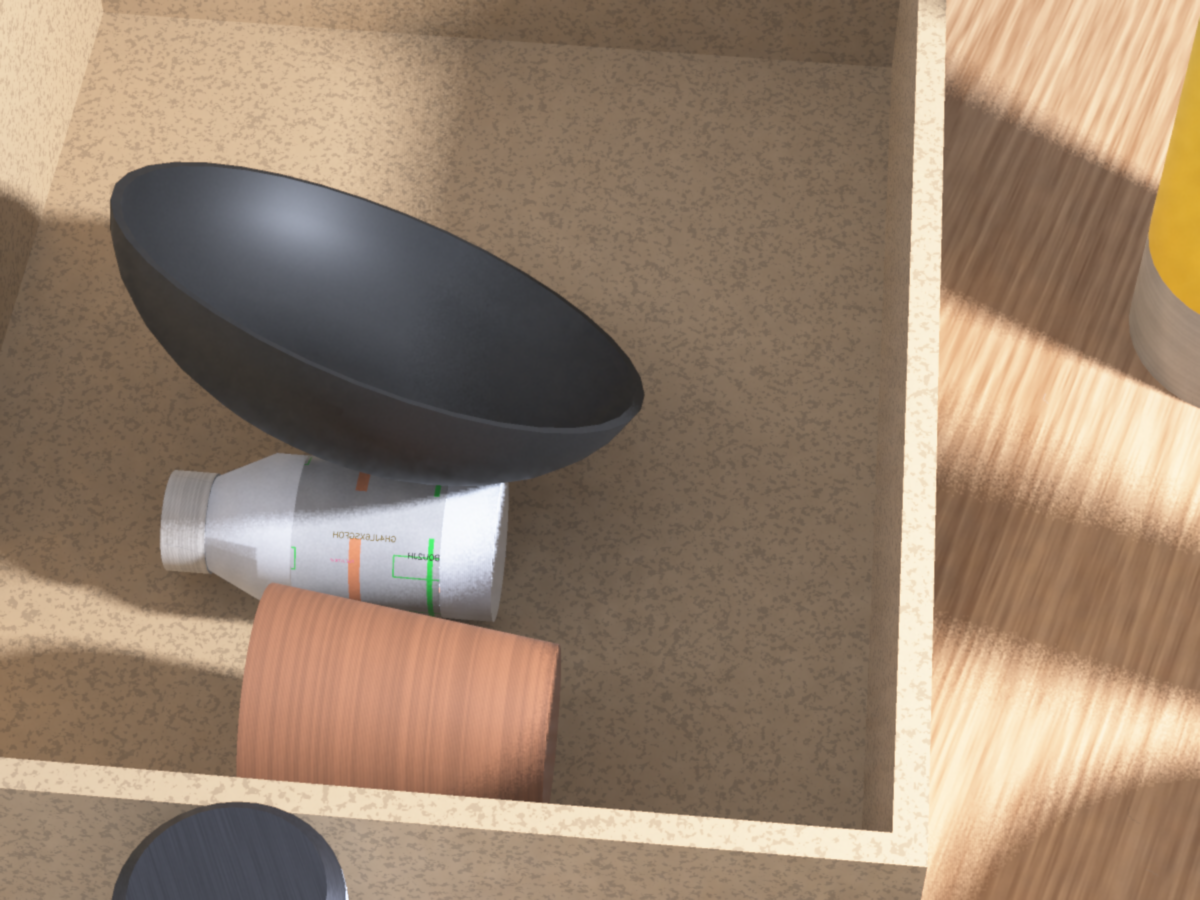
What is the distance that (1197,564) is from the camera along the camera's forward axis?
2.757 feet

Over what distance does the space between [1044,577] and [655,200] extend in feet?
0.637

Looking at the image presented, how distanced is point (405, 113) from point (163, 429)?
159 mm

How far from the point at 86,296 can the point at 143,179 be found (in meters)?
0.106

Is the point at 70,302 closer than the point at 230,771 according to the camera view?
No

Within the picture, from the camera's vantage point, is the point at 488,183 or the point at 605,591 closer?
the point at 605,591

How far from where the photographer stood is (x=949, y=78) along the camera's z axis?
97.3cm

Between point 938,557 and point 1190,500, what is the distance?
0.274 ft

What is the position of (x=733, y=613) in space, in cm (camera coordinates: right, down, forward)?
(4.0, 4.9, 82.4)

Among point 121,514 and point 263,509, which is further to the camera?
point 121,514

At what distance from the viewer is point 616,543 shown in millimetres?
840

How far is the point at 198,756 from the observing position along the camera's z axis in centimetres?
79.1

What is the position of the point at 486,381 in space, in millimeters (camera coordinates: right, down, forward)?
(-35, -21, 851)

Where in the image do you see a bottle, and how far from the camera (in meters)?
[341,535], 0.791 meters

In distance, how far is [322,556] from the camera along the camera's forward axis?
0.792m

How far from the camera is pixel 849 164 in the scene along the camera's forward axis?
37.08 inches

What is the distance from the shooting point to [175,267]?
820 mm

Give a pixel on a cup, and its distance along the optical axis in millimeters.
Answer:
(395,701), 728 millimeters

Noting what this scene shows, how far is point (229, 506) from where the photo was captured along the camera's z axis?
31.44 inches
